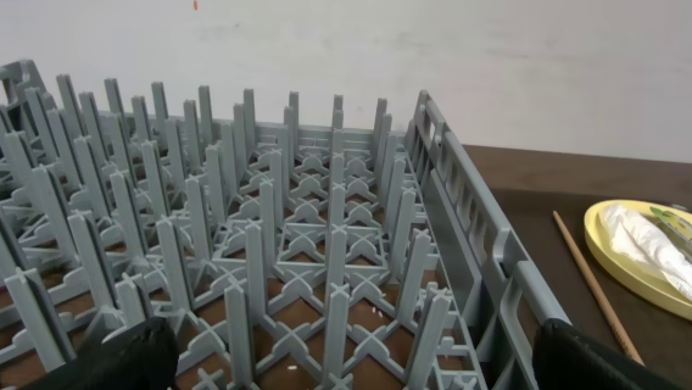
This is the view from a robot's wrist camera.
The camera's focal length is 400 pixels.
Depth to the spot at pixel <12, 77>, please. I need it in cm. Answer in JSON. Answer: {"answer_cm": 45.1}
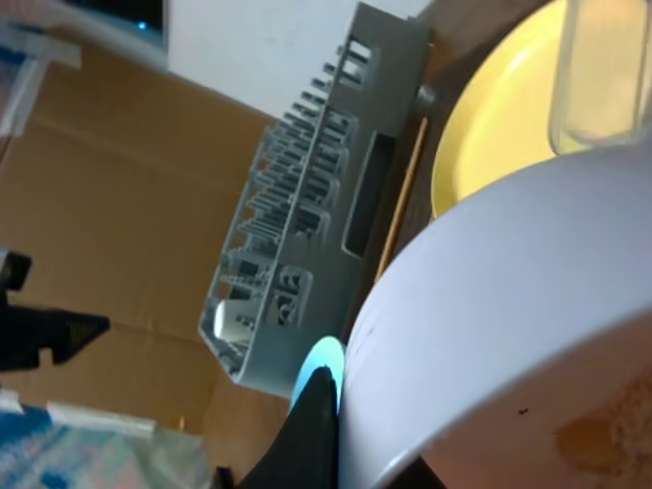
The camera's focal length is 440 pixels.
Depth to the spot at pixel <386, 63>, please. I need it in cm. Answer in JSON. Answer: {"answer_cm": 52.8}
